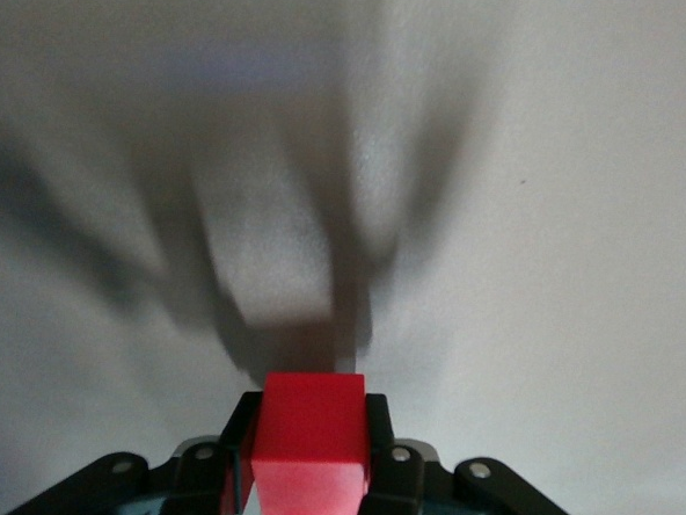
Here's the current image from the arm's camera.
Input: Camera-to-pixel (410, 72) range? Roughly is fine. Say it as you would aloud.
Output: Ten centimetres.
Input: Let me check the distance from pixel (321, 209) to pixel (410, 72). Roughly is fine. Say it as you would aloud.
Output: Four centimetres.
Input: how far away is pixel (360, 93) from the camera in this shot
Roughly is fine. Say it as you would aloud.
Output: Eleven centimetres.
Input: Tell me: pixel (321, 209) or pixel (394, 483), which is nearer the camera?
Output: Pixel (394, 483).
